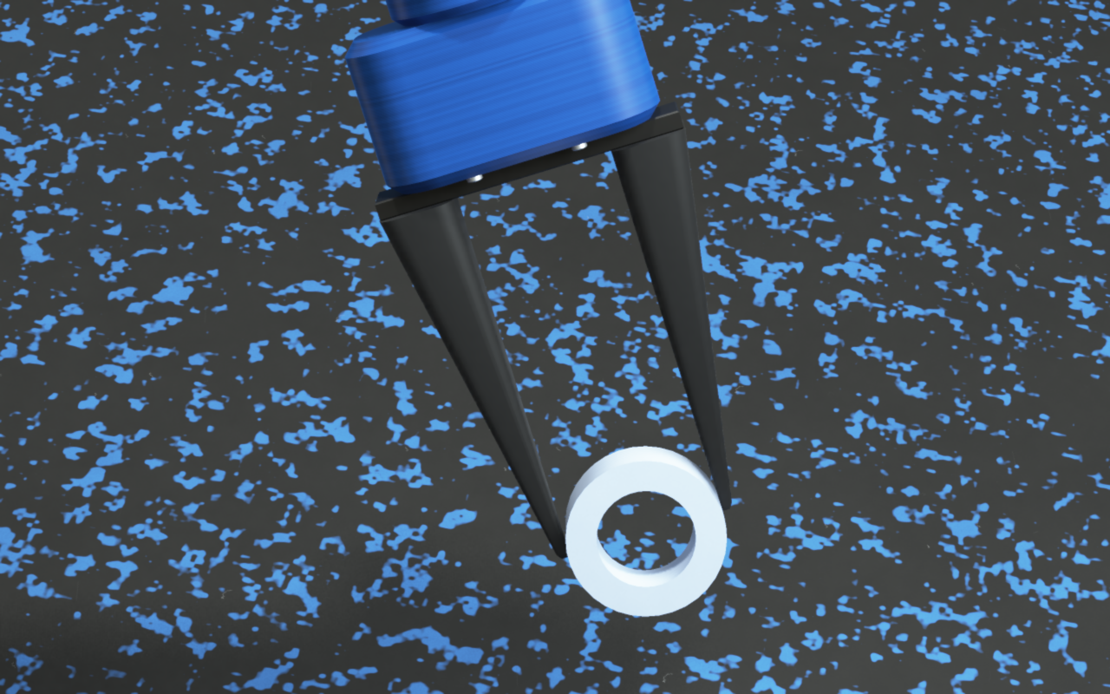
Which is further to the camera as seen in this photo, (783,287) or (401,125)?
(783,287)

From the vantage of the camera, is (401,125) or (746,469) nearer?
(401,125)

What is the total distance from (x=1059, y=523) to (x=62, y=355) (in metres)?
0.453

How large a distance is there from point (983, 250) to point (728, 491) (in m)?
0.550

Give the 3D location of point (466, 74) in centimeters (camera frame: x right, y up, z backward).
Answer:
(-2.7, 8.4, -97.8)

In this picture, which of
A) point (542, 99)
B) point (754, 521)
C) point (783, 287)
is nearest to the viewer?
point (542, 99)

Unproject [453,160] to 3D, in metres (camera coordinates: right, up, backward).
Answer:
(-0.031, 0.057, -0.983)

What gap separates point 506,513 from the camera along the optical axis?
1.382 m

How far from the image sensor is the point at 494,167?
987 millimetres

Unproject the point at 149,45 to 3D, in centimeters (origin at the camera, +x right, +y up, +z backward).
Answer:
(-20.8, 15.5, -163.5)

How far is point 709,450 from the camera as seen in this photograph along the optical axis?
1020 mm

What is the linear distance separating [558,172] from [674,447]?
0.678 ft

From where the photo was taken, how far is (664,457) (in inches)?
40.32

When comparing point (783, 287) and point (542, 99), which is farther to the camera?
point (783, 287)

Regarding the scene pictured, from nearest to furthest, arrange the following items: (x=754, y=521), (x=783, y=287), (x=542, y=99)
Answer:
(x=542, y=99) < (x=754, y=521) < (x=783, y=287)

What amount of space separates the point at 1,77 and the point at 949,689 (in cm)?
59.7

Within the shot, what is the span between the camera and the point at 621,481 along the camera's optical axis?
40.09 inches

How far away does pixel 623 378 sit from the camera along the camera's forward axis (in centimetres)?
145.5

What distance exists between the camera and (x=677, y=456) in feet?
3.384

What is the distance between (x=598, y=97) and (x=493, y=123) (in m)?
0.033

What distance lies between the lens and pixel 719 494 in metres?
1.024

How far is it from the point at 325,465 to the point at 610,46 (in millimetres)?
460

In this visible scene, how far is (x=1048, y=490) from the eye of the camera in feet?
4.639
